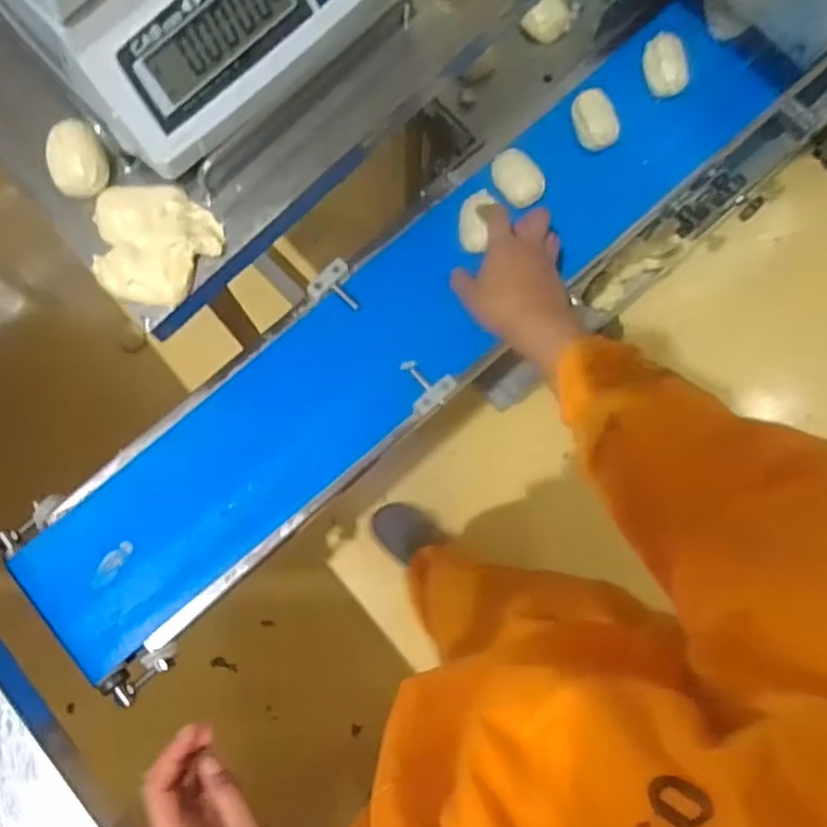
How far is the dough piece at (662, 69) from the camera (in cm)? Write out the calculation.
Opposite edges: (665, 32), (665, 98)
Real size: about 7.0 cm
Apparent size = 98 - 32 = 66 px
Focal length: about 670 px
Depth = focal length * real size / apparent size = 670 * 7.0 / 66 = 71.1 cm
